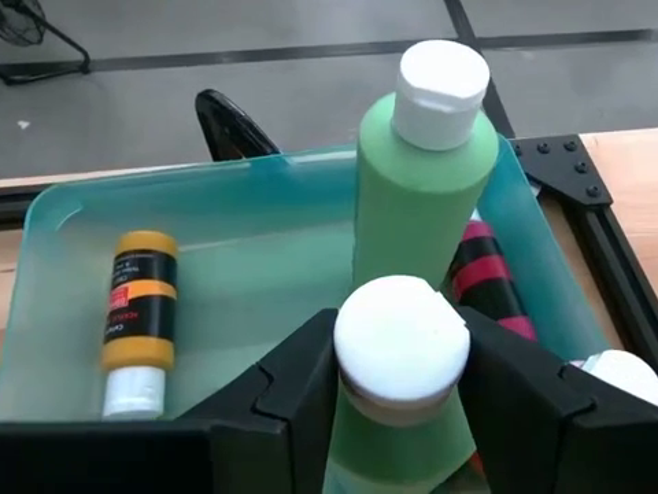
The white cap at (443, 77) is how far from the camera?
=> approximately 13.7 cm
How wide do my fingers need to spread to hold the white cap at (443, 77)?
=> approximately 2.7 cm
